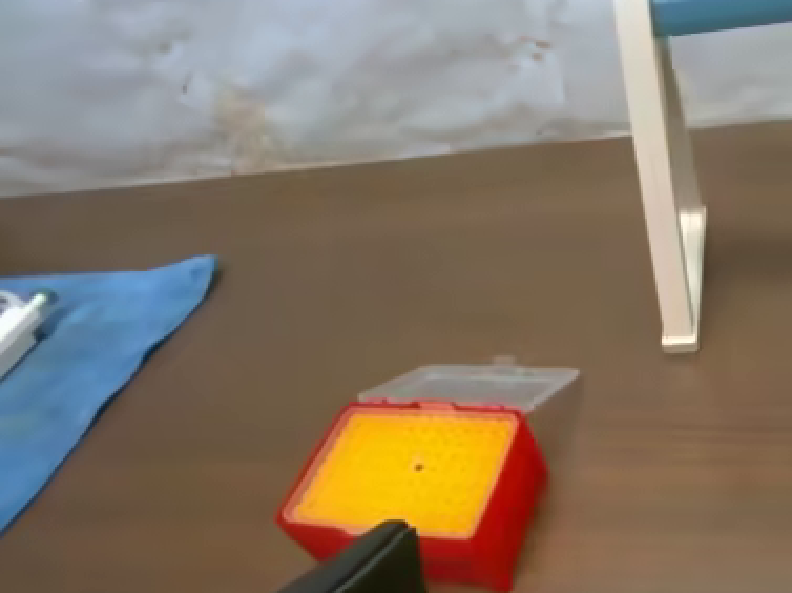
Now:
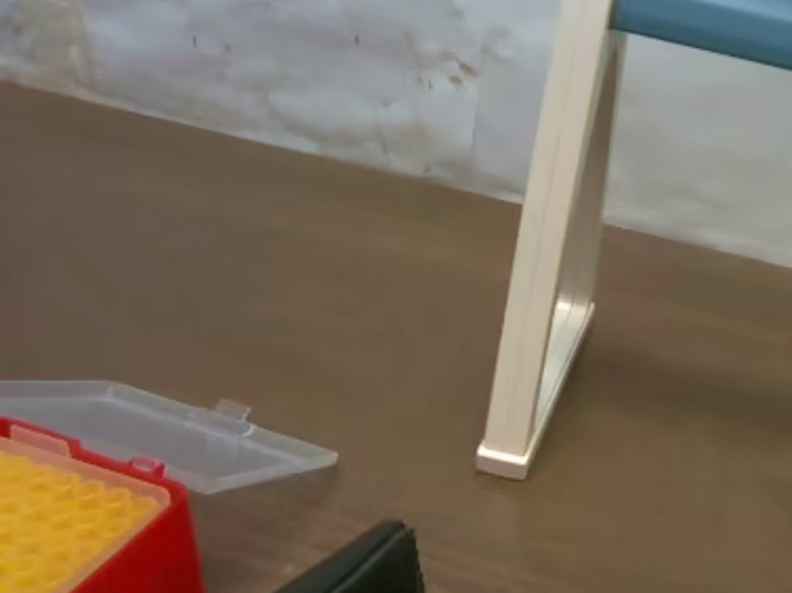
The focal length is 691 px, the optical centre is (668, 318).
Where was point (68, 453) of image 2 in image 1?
[452, 409]
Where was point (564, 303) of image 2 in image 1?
[684, 217]
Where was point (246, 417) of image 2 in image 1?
[513, 362]
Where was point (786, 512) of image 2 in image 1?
out of view
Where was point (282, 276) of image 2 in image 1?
[483, 260]
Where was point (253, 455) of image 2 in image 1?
[528, 384]
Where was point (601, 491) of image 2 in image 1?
[751, 343]
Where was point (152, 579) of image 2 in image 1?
[524, 460]
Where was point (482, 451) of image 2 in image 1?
[664, 341]
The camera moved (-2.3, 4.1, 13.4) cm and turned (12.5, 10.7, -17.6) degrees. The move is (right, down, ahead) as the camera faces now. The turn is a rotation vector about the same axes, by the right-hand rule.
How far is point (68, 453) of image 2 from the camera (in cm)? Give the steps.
In image 1: (452, 409)
Lens distortion: small
Corrected for the turn = (452, 409) rotated by (-12.5, -10.7, 17.6) degrees = (242, 480)
Disparity in x = 242 − 68 = 174 px
Pixels from centre = 242 − 668 = -426 px
Depth = (focal length × move right − pixels from centre × move ahead) / disparity = (691 × (-2.3) − (-426) × 13.4) / 174 = (-1589.3 − (-5708.4)) / 174 = 4119.1 / 174 = 23.7 cm
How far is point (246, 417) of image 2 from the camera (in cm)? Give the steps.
In image 1: (513, 362)
Lens distortion: small
Corrected for the turn = (513, 362) rotated by (-12.5, -10.7, 17.6) degrees = (333, 448)
Disparity in x = 333 − 246 = 87 px
Pixels from centre = 333 − 668 = -335 px
Depth = (focal length × move right − pixels from centre × move ahead) / disparity = (691 × (-2.3) − (-335) × 13.4) / 87 = (-1589.3 − (-4489)) / 87 = 2899.7 / 87 = 33.3 cm
